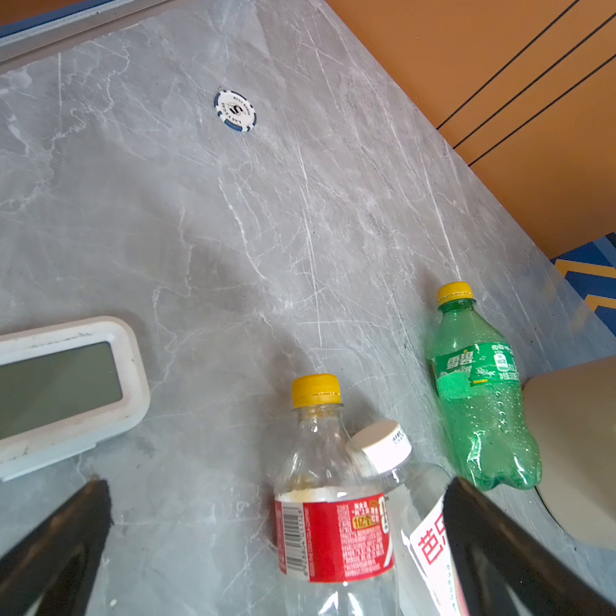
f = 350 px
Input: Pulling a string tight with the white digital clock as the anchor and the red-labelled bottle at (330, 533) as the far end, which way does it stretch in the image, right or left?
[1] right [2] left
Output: 1
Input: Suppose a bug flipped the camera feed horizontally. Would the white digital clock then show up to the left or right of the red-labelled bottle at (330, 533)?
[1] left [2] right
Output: 2
